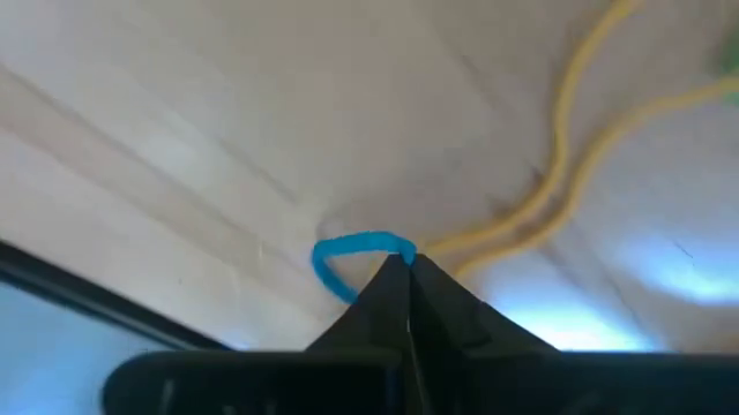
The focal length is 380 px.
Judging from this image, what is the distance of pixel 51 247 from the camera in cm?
15.8

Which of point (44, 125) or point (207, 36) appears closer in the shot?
point (207, 36)

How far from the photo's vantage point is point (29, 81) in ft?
0.337

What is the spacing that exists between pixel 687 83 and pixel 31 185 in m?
0.203

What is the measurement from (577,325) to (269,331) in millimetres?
153

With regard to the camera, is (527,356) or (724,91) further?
(724,91)

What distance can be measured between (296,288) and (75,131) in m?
0.099

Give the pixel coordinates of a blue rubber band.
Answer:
(348,256)

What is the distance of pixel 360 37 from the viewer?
8.8 centimetres

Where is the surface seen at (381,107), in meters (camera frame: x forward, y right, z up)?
(0.101, 0.004, 0.027)

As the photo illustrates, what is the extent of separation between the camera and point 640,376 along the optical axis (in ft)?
0.110

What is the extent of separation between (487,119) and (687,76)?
4.7 cm

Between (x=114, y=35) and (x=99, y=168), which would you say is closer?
(x=114, y=35)

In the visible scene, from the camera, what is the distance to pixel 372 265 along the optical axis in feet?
0.488

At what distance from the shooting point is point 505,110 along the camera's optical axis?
0.099 metres

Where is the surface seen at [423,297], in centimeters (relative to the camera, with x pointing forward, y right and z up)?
(8.1, 1.2, -1.9)

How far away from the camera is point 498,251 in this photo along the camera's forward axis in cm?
14.0

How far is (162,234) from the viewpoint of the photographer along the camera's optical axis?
0.147 meters
